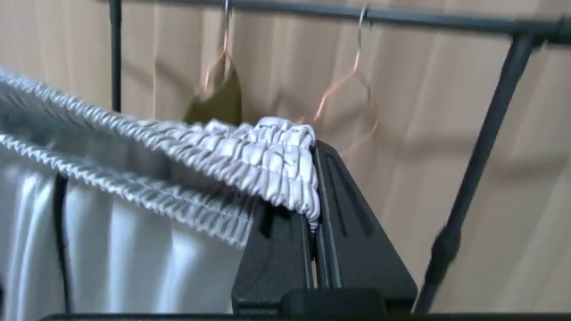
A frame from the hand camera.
- What's the camera-distance offset of the surface at (x=102, y=33) beyond the surface at (x=562, y=71) (centimetres)?
- Roughly 22.6cm farther from the camera.
- How far apart are the surface at (x=436, y=84) and the surface at (x=409, y=45) in real space, point to point (centimetres)?
- Roughly 9.8cm in a straight line.
- What is the distance between the camera and the surface at (x=436, y=84) (centimetres)?
- It's about 59.4cm away.
- Depth-wise, the surface at (x=409, y=45) or the surface at (x=182, y=104): which comes first?
- The surface at (x=409, y=45) is in front.
- Checking: how far is the surface at (x=534, y=214) from my camera right now (centimetres)?
- That's 63.3cm.
